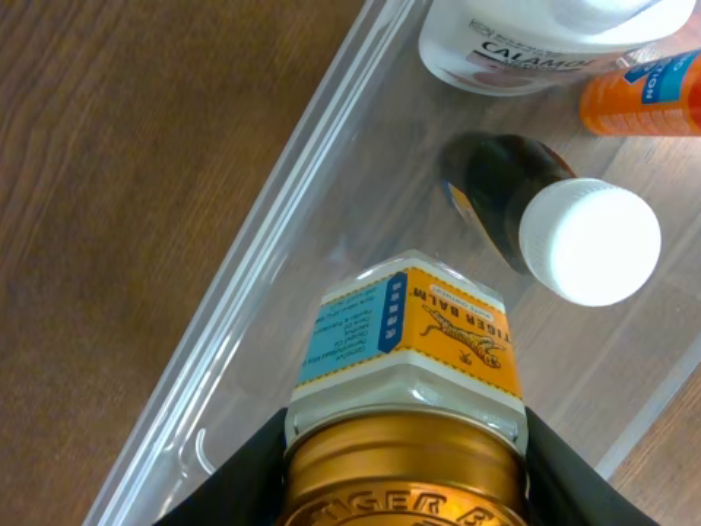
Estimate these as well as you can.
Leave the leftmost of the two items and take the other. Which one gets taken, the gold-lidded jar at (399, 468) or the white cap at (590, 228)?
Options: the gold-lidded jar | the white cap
the white cap
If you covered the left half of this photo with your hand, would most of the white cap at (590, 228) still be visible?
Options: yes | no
yes
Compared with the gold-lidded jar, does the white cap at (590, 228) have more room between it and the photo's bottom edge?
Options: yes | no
yes
